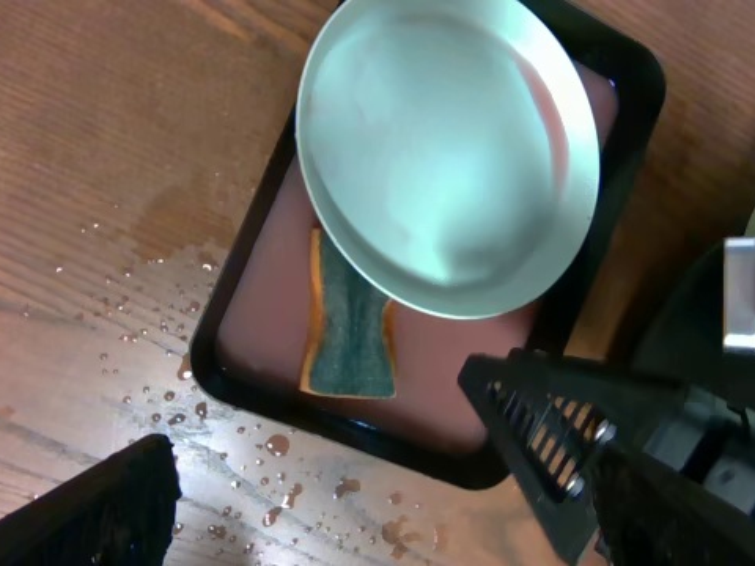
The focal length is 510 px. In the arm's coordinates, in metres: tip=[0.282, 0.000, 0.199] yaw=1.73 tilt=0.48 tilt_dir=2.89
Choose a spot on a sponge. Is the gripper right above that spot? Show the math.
Sponge: at (348, 363)
Going straight down, the gripper lands at: (311, 336)
Gap right in the picture ~ 0.019 m
Gap up in the picture ~ -0.014 m
Picture right, in the arm's axes = (cos(yaw), sin(yaw)) = (cos(1.73), sin(1.73)) = (-0.159, 0.987)
Picture up, in the arm's axes = (-sin(yaw), cos(yaw)) = (-0.987, -0.159)
Move = gap right * picture right + gap up * picture up = 0.019 * (-0.159, 0.987) + (-0.014) * (-0.987, -0.159) = (0.011, 0.021) m
Goal = tip + move = (0.282, 0.000) + (0.011, 0.021) = (0.293, 0.021) m
Length of the move = sqrt(0.011**2 + 0.021**2) = 0.024 m
Lined up (within 0.02 m)? 0.024 >= 0.02, so no
